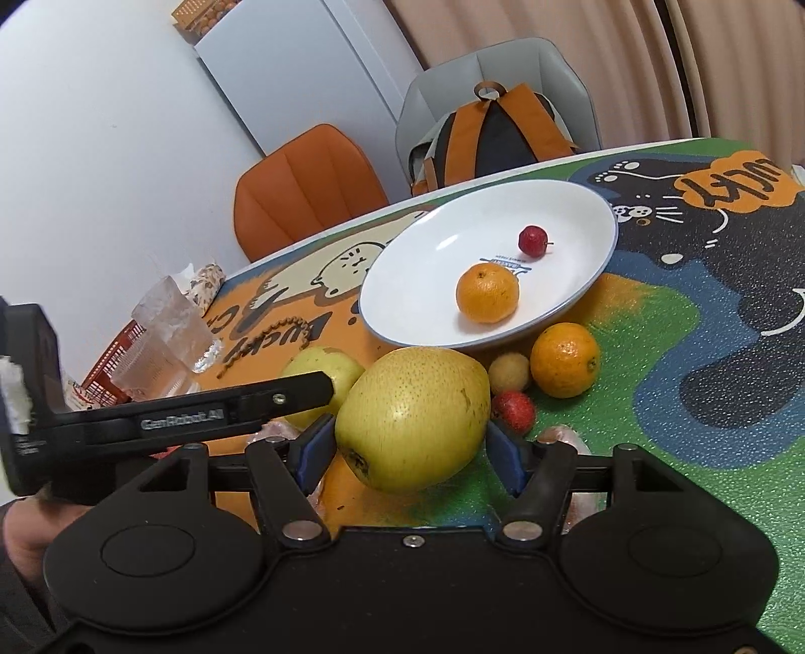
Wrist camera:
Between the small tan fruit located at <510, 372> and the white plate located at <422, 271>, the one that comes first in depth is the small tan fruit.
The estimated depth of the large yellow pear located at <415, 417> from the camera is 0.12m.
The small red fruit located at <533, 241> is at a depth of 0.27m.
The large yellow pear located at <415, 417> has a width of 0.06m.
